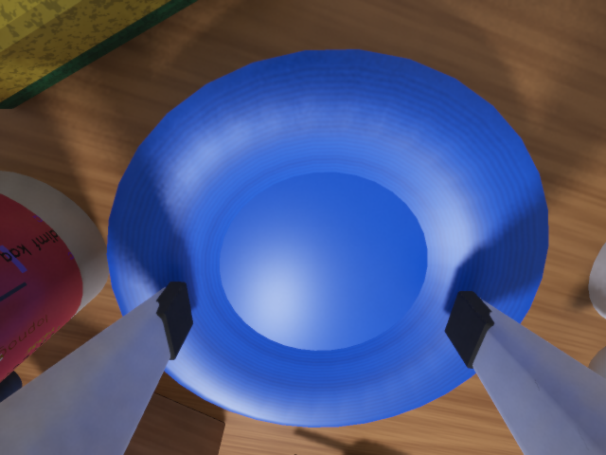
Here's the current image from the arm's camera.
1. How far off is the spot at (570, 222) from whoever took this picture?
That's 10.5 centimetres.
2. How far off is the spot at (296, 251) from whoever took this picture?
That's 10.4 centimetres.
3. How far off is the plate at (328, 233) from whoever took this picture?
That's 10.1 centimetres.
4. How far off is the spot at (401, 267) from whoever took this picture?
That's 10.8 centimetres.
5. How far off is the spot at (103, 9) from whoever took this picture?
That's 6.1 centimetres.
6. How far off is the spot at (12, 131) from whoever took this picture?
That's 9.0 centimetres.
